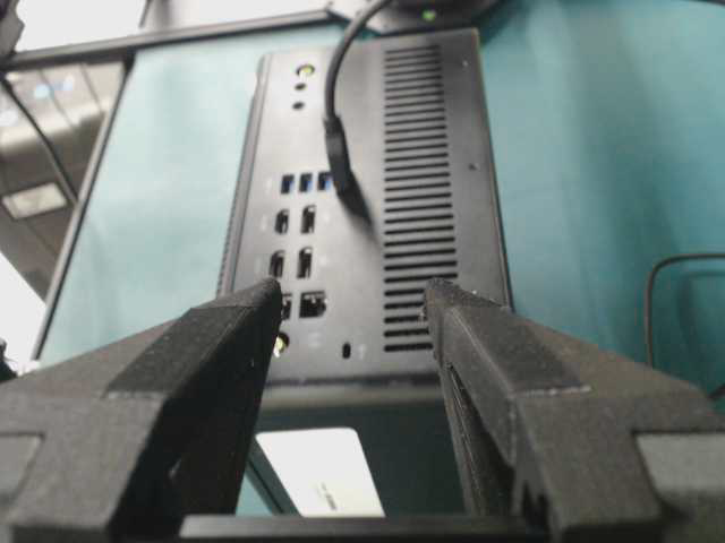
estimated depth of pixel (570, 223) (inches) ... 20.8
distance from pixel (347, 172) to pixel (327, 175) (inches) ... 0.7
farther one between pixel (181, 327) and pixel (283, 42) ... pixel (283, 42)
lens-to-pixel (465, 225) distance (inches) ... 11.7
